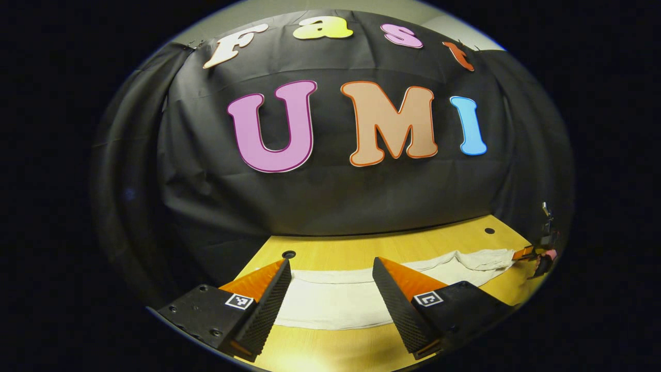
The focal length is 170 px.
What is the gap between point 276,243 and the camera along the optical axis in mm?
638

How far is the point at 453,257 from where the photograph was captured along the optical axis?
367 mm

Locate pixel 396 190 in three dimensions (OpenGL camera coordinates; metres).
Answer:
(0.219, -0.007, -0.513)

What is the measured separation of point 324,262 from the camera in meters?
0.500

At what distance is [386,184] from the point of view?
1.653 ft

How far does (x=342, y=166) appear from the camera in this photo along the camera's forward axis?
49.2cm

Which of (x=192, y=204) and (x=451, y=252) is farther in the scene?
(x=192, y=204)

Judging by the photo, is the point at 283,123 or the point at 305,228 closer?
the point at 283,123

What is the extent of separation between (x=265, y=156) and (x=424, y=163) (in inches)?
20.54

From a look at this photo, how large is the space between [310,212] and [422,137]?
47.7cm

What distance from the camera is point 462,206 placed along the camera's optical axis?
0.517 meters

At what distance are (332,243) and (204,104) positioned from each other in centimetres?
81.3

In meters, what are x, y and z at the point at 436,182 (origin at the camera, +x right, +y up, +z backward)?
(0.371, 0.027, -0.492)

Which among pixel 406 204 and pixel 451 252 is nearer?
pixel 451 252

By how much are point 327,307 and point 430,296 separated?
33.2cm

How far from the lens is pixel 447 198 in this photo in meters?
0.511

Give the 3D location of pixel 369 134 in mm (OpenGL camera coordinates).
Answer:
(115, 181, -452)

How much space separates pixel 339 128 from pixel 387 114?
0.156m

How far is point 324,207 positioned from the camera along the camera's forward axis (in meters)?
0.562

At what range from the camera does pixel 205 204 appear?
545mm

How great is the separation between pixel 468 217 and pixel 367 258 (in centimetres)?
50.4
